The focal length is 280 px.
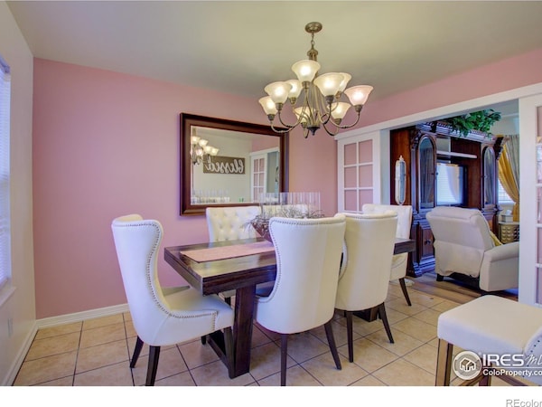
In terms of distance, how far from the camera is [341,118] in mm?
2338

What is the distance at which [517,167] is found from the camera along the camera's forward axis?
5.58 meters

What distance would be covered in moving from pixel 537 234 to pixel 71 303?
13.9 feet

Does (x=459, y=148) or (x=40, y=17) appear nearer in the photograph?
(x=40, y=17)

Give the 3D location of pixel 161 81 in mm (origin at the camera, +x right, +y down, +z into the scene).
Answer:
(-1163, -1289, 3007)

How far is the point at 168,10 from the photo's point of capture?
1902mm

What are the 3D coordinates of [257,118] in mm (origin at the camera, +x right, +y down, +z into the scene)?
(-169, -1097, 3666)

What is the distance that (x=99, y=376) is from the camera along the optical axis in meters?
1.83

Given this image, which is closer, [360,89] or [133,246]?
[133,246]

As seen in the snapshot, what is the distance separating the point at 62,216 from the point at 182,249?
128 cm

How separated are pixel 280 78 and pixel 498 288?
3.30 metres

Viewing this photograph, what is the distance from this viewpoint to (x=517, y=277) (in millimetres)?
3161

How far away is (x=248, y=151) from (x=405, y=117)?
193 cm

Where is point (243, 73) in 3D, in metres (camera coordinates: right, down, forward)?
(-0.28, -1.32, 2.87)

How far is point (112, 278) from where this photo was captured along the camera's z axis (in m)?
2.83

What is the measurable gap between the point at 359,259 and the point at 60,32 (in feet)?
8.97

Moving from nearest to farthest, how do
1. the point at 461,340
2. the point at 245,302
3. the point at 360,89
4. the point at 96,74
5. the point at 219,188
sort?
1. the point at 461,340
2. the point at 245,302
3. the point at 360,89
4. the point at 96,74
5. the point at 219,188

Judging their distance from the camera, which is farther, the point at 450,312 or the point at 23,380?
the point at 23,380

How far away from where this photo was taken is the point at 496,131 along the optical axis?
555 cm

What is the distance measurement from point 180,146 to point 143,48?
39.0 inches

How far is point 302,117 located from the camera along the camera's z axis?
227 centimetres

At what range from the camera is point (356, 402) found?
80 centimetres

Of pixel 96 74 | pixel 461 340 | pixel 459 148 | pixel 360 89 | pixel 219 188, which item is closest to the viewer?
pixel 461 340
